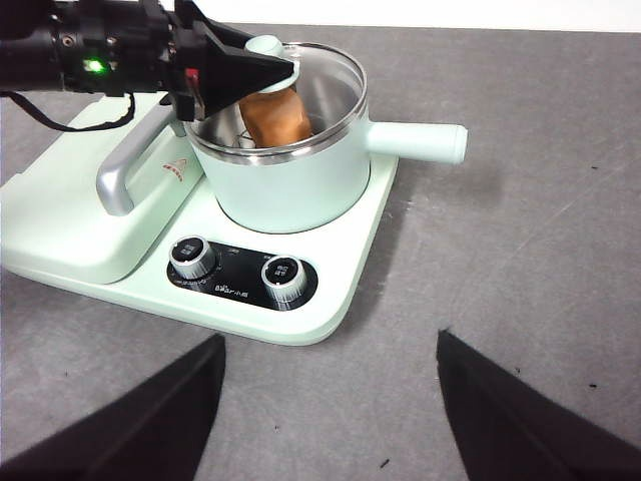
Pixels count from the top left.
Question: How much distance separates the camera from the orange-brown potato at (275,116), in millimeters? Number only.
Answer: 375

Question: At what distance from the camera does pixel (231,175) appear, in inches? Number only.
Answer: 14.0

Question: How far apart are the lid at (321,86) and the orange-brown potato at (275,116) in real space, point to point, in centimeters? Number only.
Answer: 6.8

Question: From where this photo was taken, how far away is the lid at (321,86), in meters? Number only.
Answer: 0.417

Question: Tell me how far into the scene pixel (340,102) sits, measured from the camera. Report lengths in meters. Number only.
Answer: 0.412

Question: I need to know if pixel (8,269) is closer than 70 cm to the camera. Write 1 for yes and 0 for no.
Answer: 1

